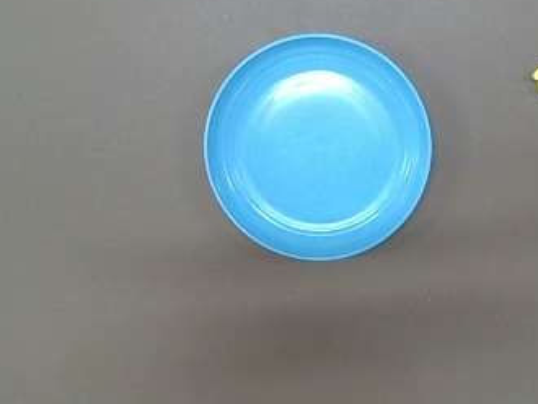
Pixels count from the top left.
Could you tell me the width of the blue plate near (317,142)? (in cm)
approximately 19.7cm
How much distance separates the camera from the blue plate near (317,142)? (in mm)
approximately 565mm
